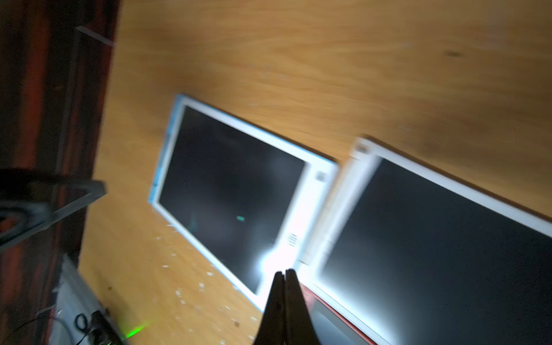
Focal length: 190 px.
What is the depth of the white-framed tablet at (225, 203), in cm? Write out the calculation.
Actual size ≈ 18.6 cm
Edge pixels: (203, 255), (259, 128)
Apparent size = √((259 - 203)² + (255 - 128)²) = 139 px
Distance from the camera = focal length · actual size / apparent size = 190 · 18.6 / 139 = 25.4 cm
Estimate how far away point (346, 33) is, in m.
0.199
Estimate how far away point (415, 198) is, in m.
0.164
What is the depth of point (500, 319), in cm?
13.9
